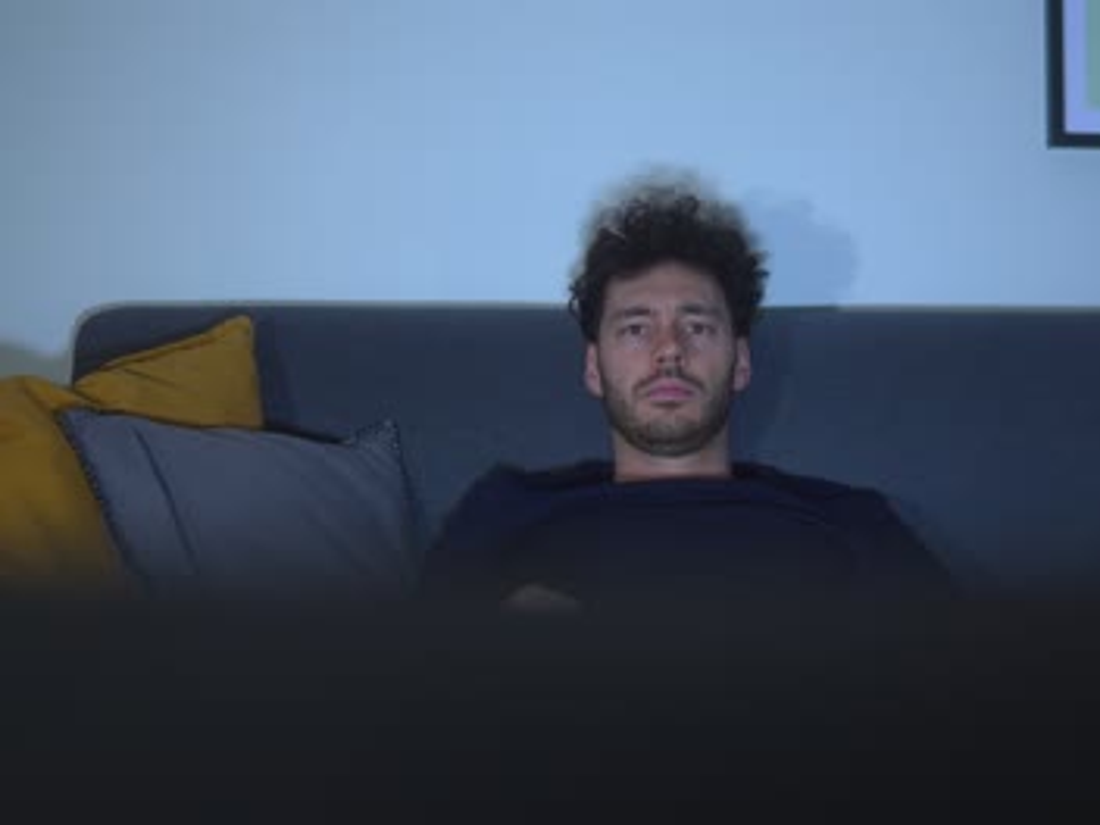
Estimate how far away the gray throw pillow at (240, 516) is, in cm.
493.7
